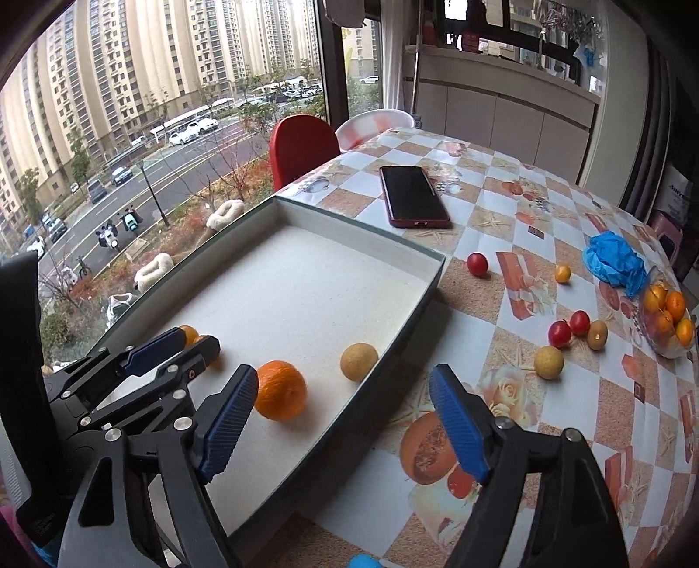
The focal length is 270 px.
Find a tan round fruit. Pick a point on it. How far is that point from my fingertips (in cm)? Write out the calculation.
Where the fingertips would meet: pixel (345, 372), depth: about 12.9 cm
Tan round fruit: pixel (359, 361), depth: about 17.3 cm
Forward = object depth - fingertip depth = 17.3 - 12.9 = 4.4 cm
Right of the fingertips: about 1.0 cm
Down from the fingertips: about 0.5 cm
Straight-line distance = sqrt(forward^2 + right^2 + down^2) = sqrt(4.4^2 + 1.0^2 + 0.5^2) = 4.5 cm
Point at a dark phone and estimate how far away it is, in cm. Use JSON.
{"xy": [413, 201], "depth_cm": 32.4}
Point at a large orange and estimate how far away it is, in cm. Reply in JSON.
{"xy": [281, 396], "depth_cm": 14.7}
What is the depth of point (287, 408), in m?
0.15
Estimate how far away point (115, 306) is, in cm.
60.5
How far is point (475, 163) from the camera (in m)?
0.43
